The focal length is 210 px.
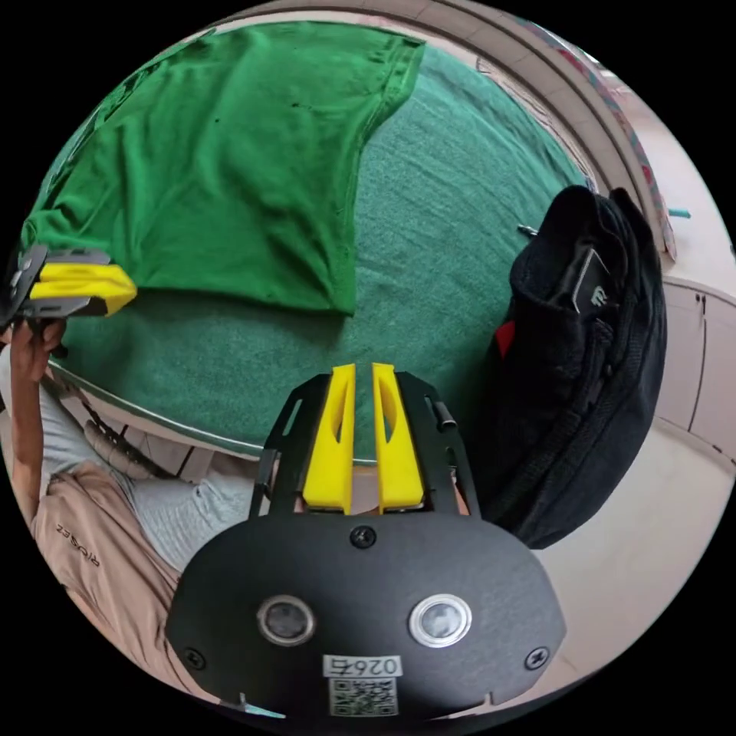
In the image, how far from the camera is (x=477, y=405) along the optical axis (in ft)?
0.865

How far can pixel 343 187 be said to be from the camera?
0.514 feet

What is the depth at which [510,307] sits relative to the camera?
0.807 ft

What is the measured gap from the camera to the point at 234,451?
191mm

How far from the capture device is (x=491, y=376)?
259 mm

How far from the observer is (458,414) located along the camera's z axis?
0.257 m

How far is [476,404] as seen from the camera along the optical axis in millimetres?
263
